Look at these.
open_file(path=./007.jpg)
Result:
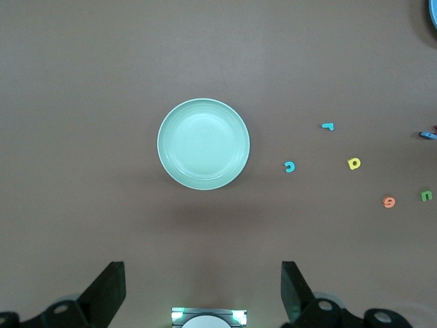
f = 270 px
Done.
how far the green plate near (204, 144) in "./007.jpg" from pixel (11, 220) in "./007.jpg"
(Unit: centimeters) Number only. 49.7
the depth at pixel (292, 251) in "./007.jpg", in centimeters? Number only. 65.1
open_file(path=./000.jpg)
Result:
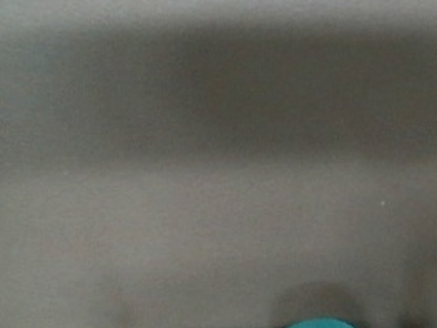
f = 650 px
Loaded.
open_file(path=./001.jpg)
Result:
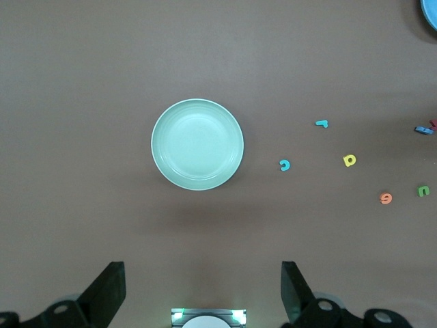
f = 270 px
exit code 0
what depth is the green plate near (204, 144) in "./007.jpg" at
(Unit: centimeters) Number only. 58.6
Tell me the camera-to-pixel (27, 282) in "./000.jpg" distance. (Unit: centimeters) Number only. 15.2
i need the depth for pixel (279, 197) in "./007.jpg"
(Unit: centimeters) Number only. 62.0
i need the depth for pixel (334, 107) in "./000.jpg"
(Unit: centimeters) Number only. 13.2
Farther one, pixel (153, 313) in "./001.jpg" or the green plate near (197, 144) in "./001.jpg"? pixel (153, 313) in "./001.jpg"
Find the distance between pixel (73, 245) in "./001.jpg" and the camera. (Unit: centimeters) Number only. 64.3
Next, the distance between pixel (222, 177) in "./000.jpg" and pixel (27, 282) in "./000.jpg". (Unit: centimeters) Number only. 5.0
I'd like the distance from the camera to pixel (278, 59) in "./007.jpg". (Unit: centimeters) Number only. 55.5
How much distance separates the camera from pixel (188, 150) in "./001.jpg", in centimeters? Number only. 58.7
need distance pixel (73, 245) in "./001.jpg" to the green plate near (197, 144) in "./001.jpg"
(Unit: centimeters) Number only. 39.6
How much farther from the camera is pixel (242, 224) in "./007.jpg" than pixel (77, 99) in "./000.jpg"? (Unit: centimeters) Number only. 49.6
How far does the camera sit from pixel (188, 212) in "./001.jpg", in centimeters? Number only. 62.6
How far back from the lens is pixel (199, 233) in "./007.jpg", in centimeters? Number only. 63.9
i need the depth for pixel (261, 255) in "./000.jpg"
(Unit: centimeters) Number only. 14.4
